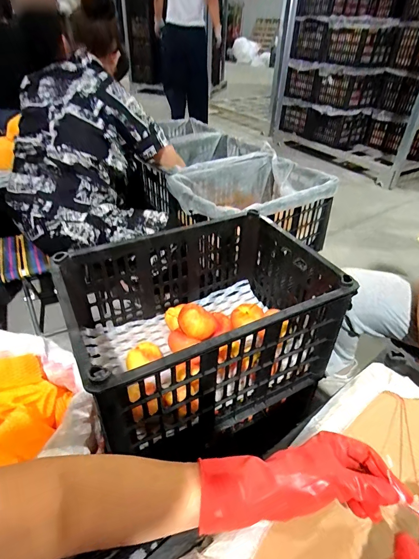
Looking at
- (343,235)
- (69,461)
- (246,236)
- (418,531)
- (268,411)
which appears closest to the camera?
(69,461)

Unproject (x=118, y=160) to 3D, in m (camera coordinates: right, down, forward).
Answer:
(-0.301, -0.391, 1.101)

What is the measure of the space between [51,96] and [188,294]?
2.286ft

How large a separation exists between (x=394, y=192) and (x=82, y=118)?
2.359m

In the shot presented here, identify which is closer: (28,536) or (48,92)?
(28,536)

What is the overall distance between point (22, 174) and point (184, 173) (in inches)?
20.39

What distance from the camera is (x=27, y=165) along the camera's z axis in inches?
40.58

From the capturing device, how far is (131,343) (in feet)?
2.621

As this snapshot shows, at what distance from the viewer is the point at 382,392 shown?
18.95 inches

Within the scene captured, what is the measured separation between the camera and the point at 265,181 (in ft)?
4.541

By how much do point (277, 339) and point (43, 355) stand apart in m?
0.459

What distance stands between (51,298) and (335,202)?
185.3cm

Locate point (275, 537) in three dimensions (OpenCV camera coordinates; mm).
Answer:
(67, 261, 338)

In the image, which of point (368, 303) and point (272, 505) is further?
point (368, 303)

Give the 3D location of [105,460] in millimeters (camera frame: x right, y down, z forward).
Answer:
(-98, 172, 316)

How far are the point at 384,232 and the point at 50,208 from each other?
6.392 ft

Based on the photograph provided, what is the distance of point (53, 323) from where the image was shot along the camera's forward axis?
4.725 ft

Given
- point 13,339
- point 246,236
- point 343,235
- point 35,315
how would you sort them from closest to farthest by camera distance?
point 13,339
point 246,236
point 35,315
point 343,235

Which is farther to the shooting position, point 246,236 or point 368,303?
point 246,236

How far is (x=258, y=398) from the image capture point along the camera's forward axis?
0.700 meters

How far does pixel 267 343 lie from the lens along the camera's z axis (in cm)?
59.6

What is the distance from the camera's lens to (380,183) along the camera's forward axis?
255.5 centimetres

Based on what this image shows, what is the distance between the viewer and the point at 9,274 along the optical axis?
1060 millimetres
